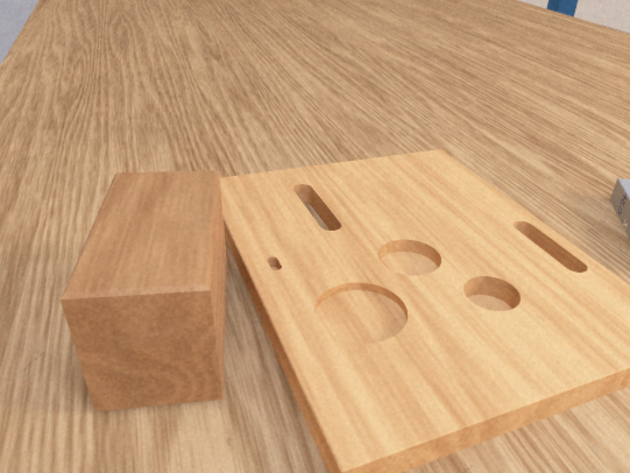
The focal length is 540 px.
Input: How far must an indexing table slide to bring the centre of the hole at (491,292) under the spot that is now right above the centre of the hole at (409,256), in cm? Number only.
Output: 4
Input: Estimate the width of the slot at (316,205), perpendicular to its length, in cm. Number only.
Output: 1
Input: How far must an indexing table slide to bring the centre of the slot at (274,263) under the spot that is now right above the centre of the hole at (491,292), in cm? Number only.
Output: 9
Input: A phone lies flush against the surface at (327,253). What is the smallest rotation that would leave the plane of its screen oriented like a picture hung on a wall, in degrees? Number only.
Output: 90
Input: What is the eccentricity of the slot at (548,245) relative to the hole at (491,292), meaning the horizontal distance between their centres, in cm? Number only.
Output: 5
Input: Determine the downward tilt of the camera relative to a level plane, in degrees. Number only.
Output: 32
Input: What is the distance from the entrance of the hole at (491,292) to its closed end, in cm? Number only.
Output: 1
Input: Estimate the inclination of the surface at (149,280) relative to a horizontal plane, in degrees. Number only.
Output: 0
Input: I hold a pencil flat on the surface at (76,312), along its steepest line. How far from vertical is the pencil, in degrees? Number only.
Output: 0
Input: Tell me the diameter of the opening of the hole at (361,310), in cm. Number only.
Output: 4
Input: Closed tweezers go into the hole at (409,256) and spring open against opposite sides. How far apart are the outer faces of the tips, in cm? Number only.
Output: 3
